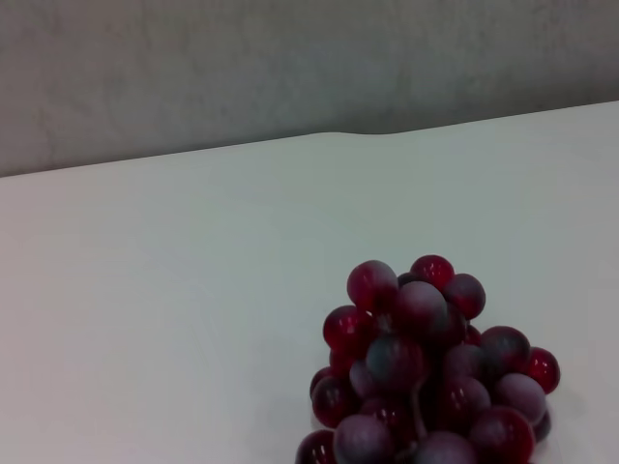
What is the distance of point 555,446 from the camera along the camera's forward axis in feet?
0.73

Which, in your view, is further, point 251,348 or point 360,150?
point 360,150

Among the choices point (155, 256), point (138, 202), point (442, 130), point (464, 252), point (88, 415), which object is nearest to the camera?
point (88, 415)

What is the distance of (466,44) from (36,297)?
36.7cm

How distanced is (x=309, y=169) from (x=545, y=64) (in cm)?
22.5

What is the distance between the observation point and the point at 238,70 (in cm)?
46.6

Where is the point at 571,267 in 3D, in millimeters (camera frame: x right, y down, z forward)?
(140, 17, 310)

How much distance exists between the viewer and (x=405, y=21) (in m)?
0.46

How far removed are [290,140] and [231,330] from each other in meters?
0.23

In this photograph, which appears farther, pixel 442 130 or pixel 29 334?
pixel 442 130

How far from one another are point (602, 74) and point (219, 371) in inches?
16.73

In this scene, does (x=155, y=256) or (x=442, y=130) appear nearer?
(x=155, y=256)

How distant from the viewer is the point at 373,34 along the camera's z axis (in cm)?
46.3

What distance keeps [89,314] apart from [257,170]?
6.99 inches

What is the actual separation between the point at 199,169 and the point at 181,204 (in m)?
0.05

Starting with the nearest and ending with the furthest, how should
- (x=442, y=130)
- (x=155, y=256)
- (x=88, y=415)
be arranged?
(x=88, y=415) < (x=155, y=256) < (x=442, y=130)

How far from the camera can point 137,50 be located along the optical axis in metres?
0.45

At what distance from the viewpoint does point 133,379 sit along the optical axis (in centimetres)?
27.6

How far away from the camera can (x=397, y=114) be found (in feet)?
1.65

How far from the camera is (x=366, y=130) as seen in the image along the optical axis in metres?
0.51

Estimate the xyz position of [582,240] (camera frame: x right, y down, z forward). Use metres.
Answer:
(0.155, 0.003, 0.330)

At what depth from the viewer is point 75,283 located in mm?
349

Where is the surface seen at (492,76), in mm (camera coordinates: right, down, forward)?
(158, -132, 495)
